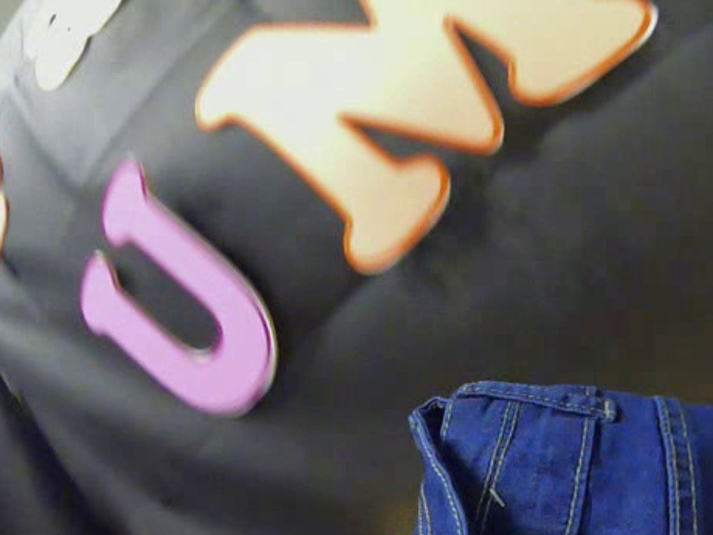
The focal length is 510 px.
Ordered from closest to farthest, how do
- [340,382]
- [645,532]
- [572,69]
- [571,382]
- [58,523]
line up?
[645,532]
[572,69]
[571,382]
[340,382]
[58,523]

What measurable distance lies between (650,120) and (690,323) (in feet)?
0.68

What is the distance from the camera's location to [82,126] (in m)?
0.60

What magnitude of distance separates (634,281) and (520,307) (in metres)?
0.11

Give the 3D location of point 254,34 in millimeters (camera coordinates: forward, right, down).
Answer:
(467, -113, -283)

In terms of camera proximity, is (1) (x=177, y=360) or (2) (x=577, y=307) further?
(1) (x=177, y=360)

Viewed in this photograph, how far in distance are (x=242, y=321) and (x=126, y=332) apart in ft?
0.70

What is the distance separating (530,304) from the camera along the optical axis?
1.408ft

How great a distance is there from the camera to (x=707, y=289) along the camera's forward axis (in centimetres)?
35.7

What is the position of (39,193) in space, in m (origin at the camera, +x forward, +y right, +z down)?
(0.667, -0.496, -0.167)

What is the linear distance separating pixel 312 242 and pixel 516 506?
41.1 centimetres

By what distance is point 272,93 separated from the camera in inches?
18.71

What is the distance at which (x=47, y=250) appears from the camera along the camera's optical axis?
0.68 m

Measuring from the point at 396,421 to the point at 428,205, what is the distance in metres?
0.26

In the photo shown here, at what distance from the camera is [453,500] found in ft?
0.36

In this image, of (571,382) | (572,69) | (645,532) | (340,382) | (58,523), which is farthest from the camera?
(58,523)

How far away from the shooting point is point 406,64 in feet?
1.36

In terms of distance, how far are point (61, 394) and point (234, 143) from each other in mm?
591

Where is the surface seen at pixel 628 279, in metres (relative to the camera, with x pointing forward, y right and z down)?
(0.387, 0.230, 0.002)

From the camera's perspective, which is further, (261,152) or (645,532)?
(261,152)

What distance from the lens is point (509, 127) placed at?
0.40m

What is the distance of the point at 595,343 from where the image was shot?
0.41 meters

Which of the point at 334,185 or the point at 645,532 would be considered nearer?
the point at 645,532
